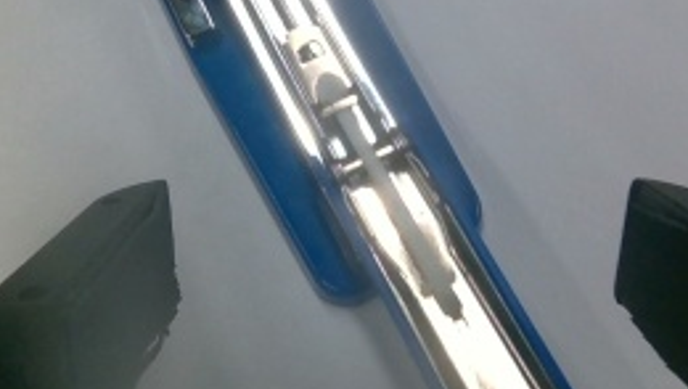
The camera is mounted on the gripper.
Does pixel (644, 255) appear closer to the camera than pixel (485, 141) in this picture? Answer yes or no.
yes
what depth is pixel (72, 14) at
18.4 centimeters
Pixel (289, 112) is further than pixel (64, 318) by how much?
8.0 centimeters
Need depth of pixel (178, 276) from the camera.
15.7 centimeters
What's the camera's distance to pixel (602, 123)?
16.5 centimeters
Measure pixel (485, 141) to pixel (178, 276), straight line.
9.4 centimeters
In the actual world, pixel (64, 318) is how far from pixel (644, 255)?
8.2 centimeters
